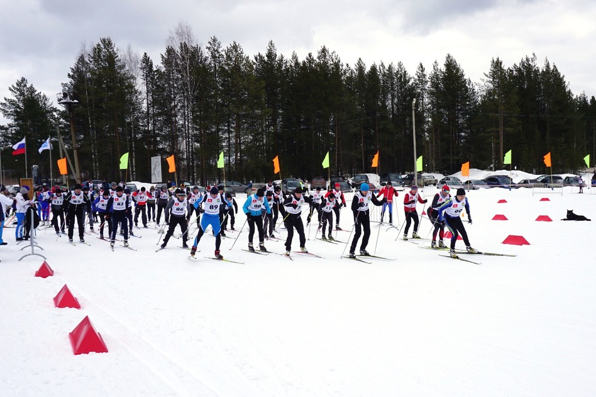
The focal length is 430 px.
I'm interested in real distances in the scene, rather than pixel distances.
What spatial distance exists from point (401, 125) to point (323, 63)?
56.0 feet

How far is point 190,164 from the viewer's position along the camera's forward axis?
179 feet

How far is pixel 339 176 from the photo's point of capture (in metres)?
50.5

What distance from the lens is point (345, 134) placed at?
54220mm

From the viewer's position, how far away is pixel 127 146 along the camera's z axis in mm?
49136

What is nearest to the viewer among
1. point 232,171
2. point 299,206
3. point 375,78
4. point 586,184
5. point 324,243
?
point 299,206

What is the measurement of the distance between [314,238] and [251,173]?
29.9 meters

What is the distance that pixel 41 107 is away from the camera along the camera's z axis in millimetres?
58261

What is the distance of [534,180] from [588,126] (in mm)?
48845

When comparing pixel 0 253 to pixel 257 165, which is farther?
pixel 257 165

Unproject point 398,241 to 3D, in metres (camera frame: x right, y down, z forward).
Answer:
(3.40, 1.45, 14.49)

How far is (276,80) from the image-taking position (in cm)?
5319

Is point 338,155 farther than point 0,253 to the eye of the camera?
Yes

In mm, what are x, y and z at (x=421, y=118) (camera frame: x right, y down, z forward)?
(18591, -12000, 63775)

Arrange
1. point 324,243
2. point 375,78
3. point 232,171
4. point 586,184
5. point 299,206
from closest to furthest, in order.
1. point 299,206
2. point 324,243
3. point 586,184
4. point 232,171
5. point 375,78

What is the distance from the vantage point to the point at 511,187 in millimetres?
37280

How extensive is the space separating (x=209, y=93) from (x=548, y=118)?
1950 inches

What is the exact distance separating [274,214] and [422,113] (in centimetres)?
5238

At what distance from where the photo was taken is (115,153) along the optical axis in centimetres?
4841

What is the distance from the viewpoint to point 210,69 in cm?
4573

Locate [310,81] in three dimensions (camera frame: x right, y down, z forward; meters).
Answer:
(1.51, -14.29, 52.18)

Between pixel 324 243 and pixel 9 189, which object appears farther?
pixel 9 189

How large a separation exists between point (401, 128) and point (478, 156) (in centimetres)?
1196
